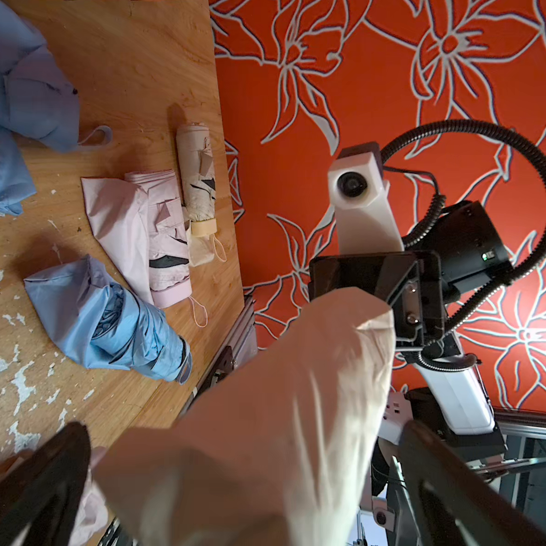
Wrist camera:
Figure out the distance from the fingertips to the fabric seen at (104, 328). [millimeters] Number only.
217

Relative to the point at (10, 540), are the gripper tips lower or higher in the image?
higher

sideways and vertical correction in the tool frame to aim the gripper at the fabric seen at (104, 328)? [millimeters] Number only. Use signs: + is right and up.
-123, -86

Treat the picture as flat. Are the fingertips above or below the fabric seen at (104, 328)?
below

